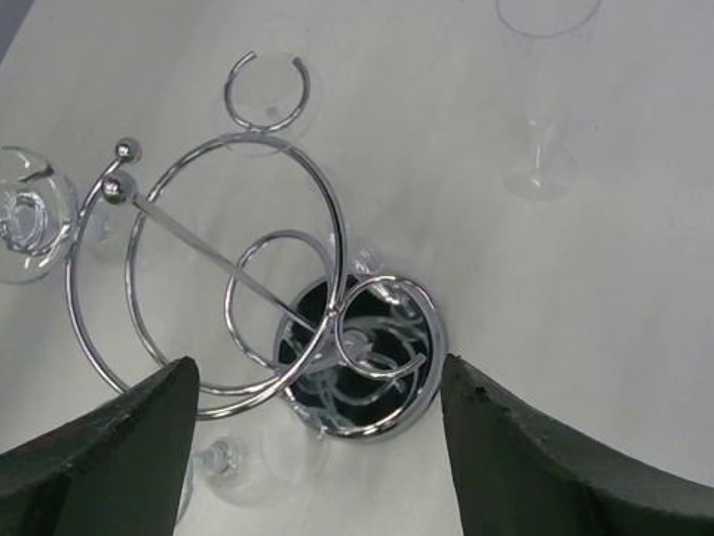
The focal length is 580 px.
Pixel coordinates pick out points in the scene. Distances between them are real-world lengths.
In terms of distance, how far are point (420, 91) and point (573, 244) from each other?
0.21m

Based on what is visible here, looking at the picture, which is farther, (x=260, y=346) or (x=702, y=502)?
(x=260, y=346)

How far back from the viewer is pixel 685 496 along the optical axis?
0.07 metres

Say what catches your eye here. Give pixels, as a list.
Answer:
- tall clear flute (545,64)

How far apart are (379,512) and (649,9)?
489mm

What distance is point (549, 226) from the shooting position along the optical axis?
19.17 inches

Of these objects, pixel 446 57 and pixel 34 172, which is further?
pixel 446 57

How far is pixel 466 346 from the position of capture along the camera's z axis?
473 millimetres

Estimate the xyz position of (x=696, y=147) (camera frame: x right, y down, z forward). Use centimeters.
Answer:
(27.1, -9.6, 47.6)

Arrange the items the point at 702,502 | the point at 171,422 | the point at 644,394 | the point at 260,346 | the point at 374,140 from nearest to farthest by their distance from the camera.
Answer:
the point at 702,502 < the point at 171,422 < the point at 644,394 < the point at 260,346 < the point at 374,140

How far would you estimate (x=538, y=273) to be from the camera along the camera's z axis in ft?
1.57

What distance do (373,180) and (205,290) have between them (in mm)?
191

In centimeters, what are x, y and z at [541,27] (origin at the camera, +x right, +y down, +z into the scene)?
(10.8, -14.1, 35.1)

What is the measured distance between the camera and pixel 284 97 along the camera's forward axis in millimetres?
308

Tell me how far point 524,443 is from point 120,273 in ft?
1.86

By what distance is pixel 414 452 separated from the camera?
45.7 cm

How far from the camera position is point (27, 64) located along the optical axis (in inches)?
28.96

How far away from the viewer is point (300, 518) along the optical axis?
464 millimetres
